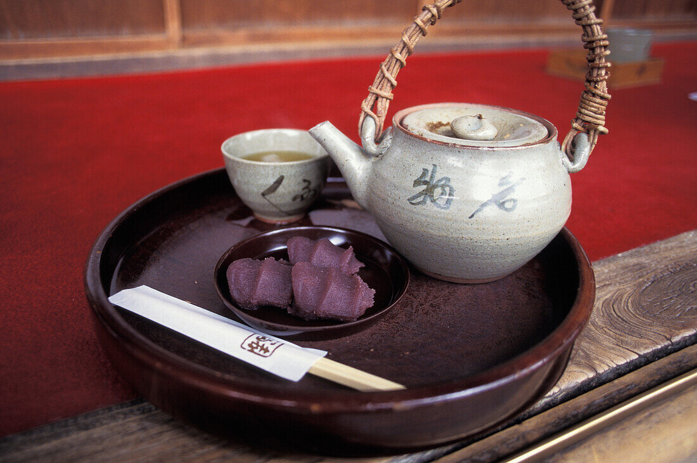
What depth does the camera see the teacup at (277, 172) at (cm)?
43.1 centimeters.
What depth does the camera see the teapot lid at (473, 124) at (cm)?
35.8 centimeters.
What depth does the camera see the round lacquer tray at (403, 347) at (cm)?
32.7 centimeters.
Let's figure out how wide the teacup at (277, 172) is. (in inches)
3.0 inches.
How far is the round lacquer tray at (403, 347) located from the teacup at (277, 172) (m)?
0.163 meters.
